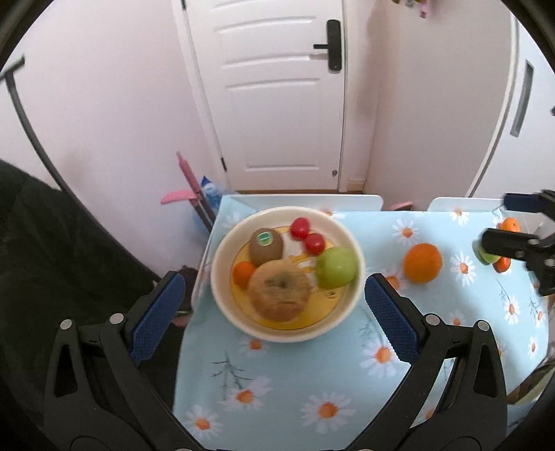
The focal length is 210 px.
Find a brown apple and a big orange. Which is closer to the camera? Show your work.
Brown apple: at (280, 295), depth ≈ 20.4 cm
Big orange: at (422, 263), depth ≈ 22.5 cm
Depths: 20.4 < 22.5
Answer: brown apple
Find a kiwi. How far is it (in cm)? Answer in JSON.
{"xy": [266, 245], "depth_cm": 27.5}
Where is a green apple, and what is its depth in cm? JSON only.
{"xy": [336, 267], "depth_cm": 23.3}
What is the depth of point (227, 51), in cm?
81.7
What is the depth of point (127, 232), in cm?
61.0
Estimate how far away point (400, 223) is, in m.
0.32
